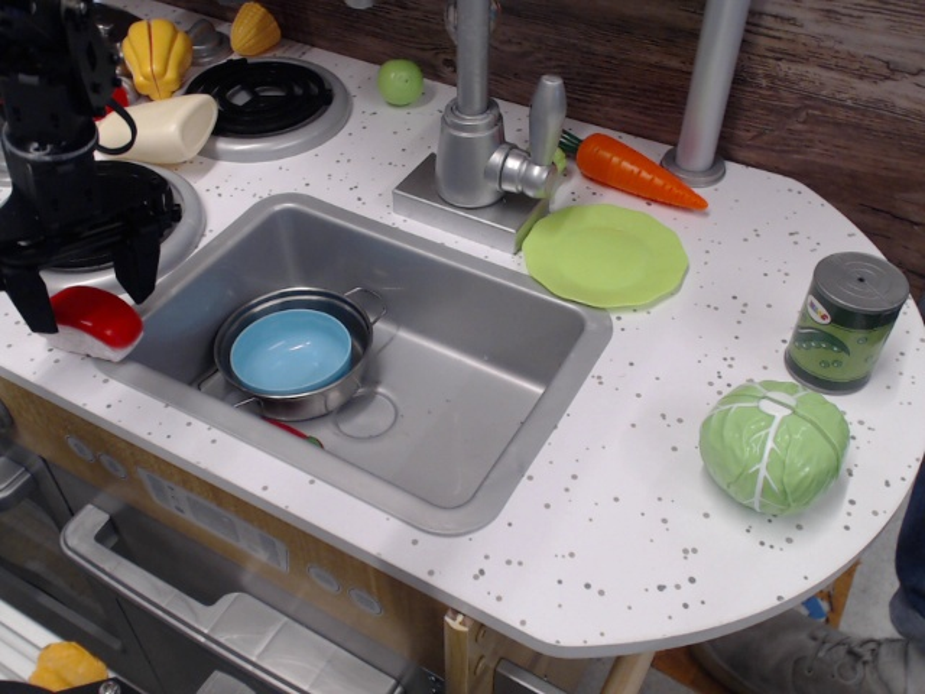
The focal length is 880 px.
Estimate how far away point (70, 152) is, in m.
0.40
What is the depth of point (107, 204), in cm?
44.2
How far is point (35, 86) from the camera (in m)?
0.37
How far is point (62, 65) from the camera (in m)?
0.38
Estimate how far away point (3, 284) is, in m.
0.43
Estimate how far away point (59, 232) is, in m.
0.42
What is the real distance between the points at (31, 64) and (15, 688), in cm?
25.7
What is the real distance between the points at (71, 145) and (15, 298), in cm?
8.8
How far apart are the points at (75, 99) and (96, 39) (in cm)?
2.7
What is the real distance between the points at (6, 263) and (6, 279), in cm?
0.8
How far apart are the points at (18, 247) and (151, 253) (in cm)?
6.3
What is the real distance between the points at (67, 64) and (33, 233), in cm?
8.5
